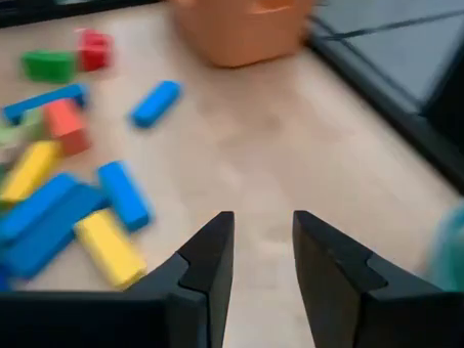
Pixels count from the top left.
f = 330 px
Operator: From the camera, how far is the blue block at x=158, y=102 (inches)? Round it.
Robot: 15 inches
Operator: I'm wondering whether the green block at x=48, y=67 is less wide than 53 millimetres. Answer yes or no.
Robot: yes
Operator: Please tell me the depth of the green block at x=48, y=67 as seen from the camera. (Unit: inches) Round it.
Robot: 17 inches
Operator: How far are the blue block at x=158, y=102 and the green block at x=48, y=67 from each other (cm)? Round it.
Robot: 16 centimetres
